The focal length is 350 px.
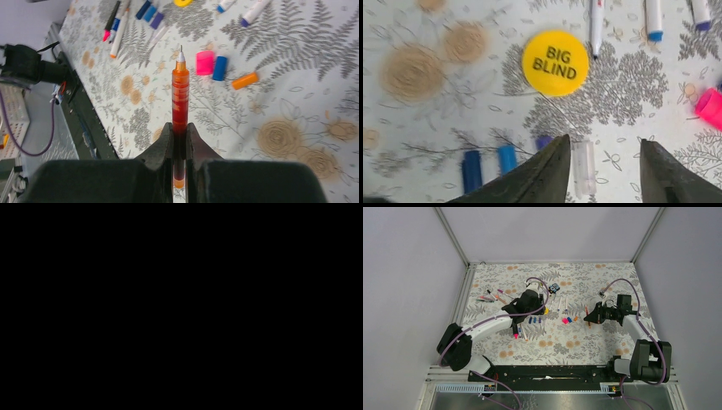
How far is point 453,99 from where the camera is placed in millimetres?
261

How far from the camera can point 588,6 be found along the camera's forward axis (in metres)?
0.27

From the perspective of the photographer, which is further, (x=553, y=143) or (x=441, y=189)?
(x=441, y=189)

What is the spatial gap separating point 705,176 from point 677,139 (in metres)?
0.04

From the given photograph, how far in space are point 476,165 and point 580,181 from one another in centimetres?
7.6

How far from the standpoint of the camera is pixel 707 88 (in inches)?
11.00

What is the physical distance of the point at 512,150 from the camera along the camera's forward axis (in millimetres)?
258

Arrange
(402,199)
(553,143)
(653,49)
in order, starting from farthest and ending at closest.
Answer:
(653,49), (402,199), (553,143)

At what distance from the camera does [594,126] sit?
0.883 feet

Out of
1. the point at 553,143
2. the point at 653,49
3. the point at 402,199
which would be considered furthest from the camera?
the point at 653,49

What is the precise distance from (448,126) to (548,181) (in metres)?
0.17

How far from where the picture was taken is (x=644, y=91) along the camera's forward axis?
0.27 metres

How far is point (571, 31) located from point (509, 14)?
48mm

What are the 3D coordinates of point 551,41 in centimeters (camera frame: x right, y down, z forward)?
(0.7, -4.5, 26.3)

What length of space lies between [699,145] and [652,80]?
0.07 meters

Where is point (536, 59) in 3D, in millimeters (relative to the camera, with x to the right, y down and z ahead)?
(-3, -31, 261)

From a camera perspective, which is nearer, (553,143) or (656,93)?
(553,143)

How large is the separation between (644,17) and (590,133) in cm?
10.5

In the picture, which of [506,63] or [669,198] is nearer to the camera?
[669,198]

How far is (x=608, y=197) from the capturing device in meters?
0.27

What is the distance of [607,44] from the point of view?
273 mm

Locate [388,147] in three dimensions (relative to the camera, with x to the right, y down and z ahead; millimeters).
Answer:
(-102, 31, 256)

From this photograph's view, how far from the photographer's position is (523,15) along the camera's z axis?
267 mm
